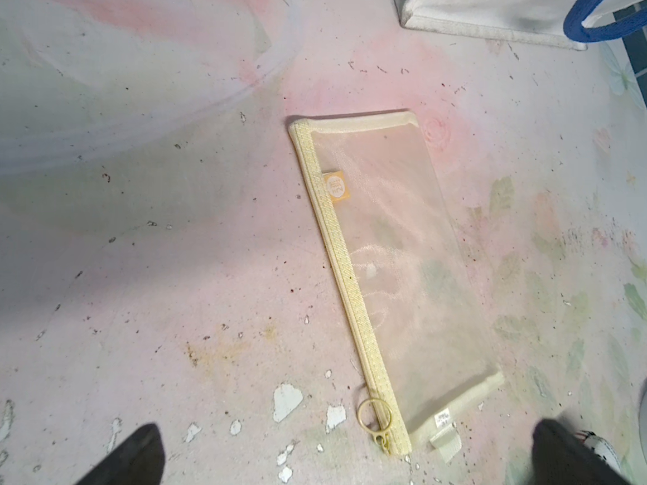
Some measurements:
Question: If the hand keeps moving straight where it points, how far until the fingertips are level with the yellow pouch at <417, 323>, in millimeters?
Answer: 159 mm

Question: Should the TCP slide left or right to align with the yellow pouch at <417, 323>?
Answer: right

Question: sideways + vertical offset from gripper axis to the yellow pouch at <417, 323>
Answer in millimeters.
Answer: right: 53 mm, down: 112 mm

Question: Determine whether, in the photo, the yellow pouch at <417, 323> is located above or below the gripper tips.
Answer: above

